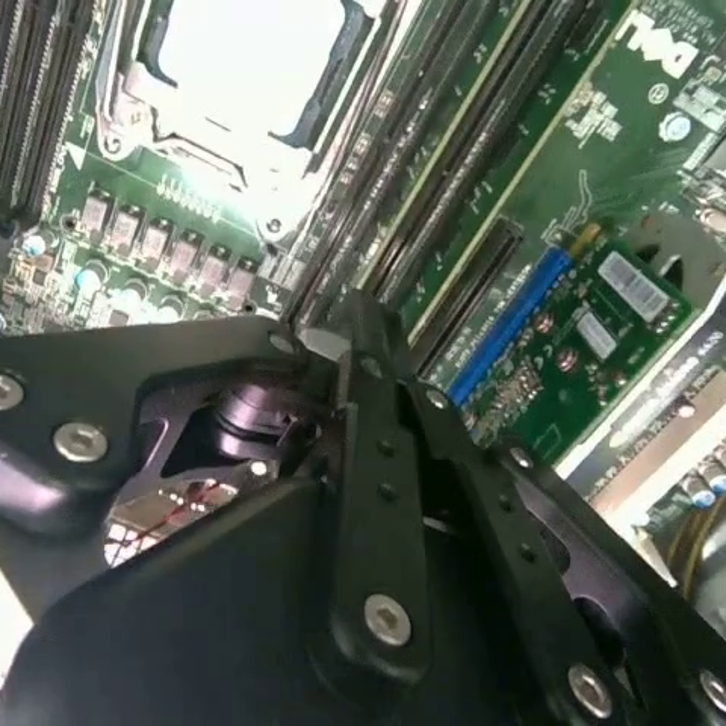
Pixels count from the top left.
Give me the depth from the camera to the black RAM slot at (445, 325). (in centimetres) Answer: The camera's distance to the black RAM slot at (445, 325) comes out to 21.2 cm.
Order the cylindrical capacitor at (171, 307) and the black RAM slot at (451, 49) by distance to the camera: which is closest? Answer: Of the two, the cylindrical capacitor at (171, 307) and the black RAM slot at (451, 49), the one nearest the camera is the black RAM slot.
